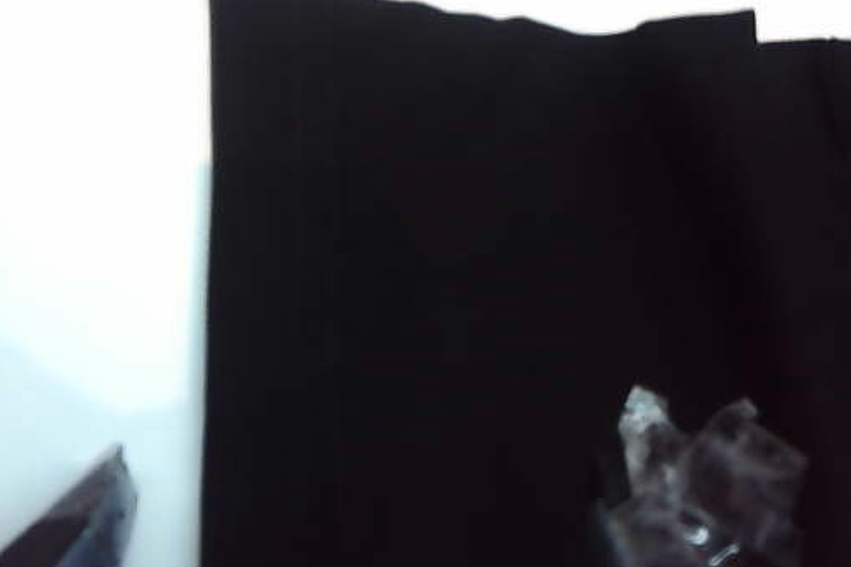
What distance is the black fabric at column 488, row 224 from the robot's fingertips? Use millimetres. approx. 63 mm
